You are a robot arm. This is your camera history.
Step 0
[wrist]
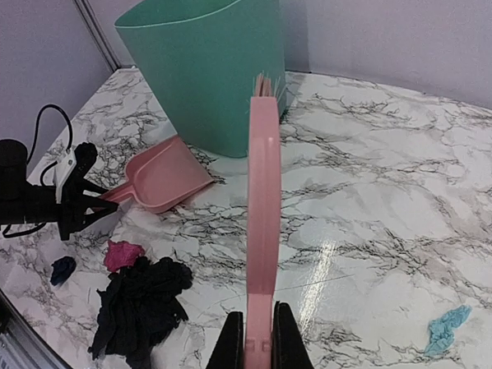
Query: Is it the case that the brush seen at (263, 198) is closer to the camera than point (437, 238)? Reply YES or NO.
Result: YES
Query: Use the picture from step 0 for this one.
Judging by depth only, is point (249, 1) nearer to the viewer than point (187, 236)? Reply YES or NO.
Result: YES
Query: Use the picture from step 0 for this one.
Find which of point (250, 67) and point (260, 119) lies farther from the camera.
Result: point (250, 67)
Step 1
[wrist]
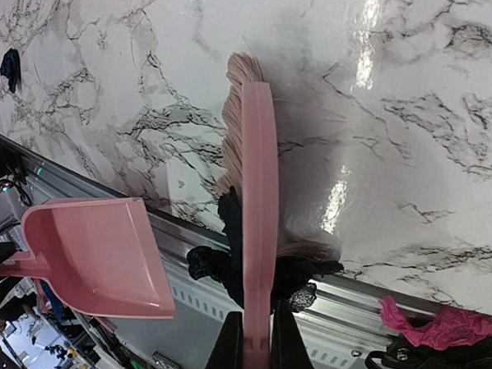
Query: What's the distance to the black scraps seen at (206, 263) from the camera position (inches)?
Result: 7.5 inches
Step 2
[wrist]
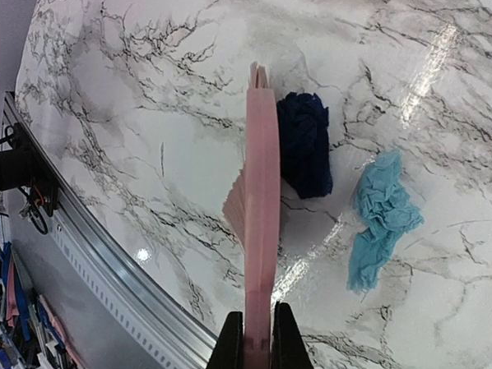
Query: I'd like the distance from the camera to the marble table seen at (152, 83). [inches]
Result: 8.6 inches
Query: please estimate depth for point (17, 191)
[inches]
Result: 17.6 inches
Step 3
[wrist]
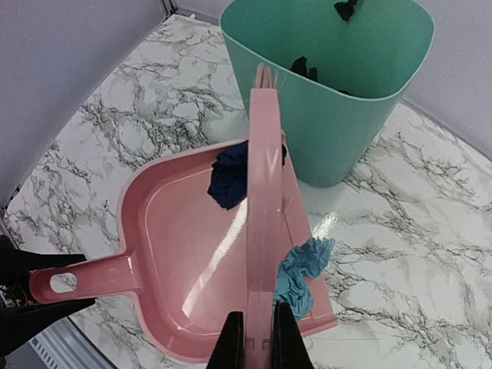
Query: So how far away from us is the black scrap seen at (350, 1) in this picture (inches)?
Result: 12.0 inches
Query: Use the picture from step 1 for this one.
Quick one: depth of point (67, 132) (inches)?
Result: 10.6 inches
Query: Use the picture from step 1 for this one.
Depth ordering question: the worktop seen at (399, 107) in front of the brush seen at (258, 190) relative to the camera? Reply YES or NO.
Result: NO
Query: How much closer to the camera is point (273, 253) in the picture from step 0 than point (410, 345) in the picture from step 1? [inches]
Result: 4.3 inches
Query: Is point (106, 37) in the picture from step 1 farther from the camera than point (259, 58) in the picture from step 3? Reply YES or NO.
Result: NO
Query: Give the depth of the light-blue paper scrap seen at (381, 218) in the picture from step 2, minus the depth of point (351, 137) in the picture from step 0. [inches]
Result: -12.5 inches
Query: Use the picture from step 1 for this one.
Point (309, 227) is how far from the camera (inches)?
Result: 7.0 inches
